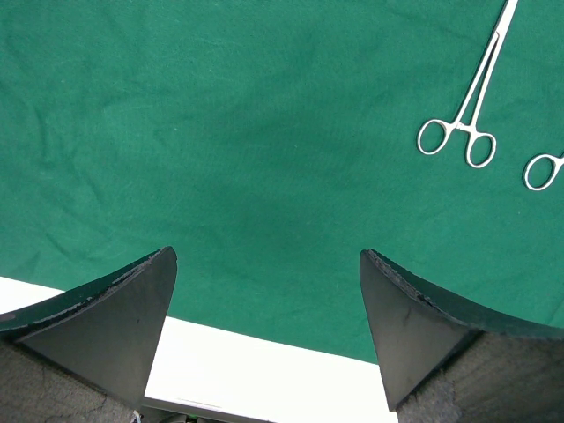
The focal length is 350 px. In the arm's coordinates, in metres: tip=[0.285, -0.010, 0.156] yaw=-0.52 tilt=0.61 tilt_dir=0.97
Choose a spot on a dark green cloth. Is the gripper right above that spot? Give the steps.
Dark green cloth: at (235, 132)
Spot straight below the gripper: (267, 190)
Gap right in the picture ≈ -0.024 m
Gap up in the picture ≈ 0.046 m
Picture right, in the arm's axes = (cos(yaw), sin(yaw)) = (cos(-0.52), sin(-0.52)) = (0.868, -0.497)
Picture up, in the arm's axes = (-sin(yaw), cos(yaw)) = (0.497, 0.868)
Move = gap right · picture right + gap up · picture up = -0.024 · (0.868, -0.497) + 0.046 · (0.497, 0.868) = (0.002, 0.052) m
Goal = tip + move = (0.285, -0.010) + (0.002, 0.052) = (0.287, 0.042) m
Length of the move = √(0.002² + 0.052²) = 0.052 m
Lined up (within 0.02 m)? 0.052 ≥ 0.02, so no
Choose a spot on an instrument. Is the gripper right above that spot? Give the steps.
Instrument: at (557, 162)
Spot straight below the gripper: (267, 190)
Gap right in the picture ≈ 0.241 m
Gap up in the picture ≈ 0.023 m
Picture right, in the arm's axes = (cos(yaw), sin(yaw)) = (cos(-0.52), sin(-0.52)) = (0.868, -0.497)
Picture up, in the arm's axes = (-sin(yaw), cos(yaw)) = (0.497, 0.868)
Move = gap right · picture right + gap up · picture up = 0.241 · (0.868, -0.497) + 0.023 · (0.497, 0.868) = (0.221, -0.100) m
Goal = tip + move = (0.285, -0.010) + (0.221, -0.100) = (0.506, -0.110) m
Length of the move = √(0.221² + (-0.100)²) = 0.243 m
Lined up (within 0.02 m)? 0.243 ≥ 0.02, so no
